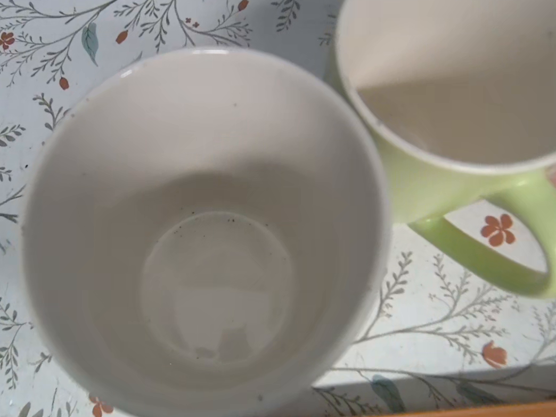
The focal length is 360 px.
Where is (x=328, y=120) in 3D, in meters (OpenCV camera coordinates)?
(0.011, -0.020, 0.097)

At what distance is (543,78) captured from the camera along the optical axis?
0.499ft

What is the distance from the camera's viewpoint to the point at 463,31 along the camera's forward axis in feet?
0.55

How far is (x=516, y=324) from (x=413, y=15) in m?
0.15

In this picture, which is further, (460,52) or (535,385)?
(535,385)

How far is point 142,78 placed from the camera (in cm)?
9.4

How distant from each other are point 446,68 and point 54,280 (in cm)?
17.9

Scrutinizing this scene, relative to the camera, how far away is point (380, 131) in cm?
12.0

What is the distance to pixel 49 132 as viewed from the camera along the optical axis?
0.742 ft

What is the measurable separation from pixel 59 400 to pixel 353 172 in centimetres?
20.5

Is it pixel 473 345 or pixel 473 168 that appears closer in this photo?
pixel 473 168

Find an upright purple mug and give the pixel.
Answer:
[204,236]

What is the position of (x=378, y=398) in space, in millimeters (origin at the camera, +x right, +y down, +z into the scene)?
(49, 92, 195)

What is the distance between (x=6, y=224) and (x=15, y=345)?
0.08m

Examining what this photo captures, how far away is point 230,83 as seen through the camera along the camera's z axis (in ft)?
0.33

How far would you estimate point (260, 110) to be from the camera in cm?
10.5

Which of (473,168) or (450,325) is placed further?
(450,325)

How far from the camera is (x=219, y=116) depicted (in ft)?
0.35
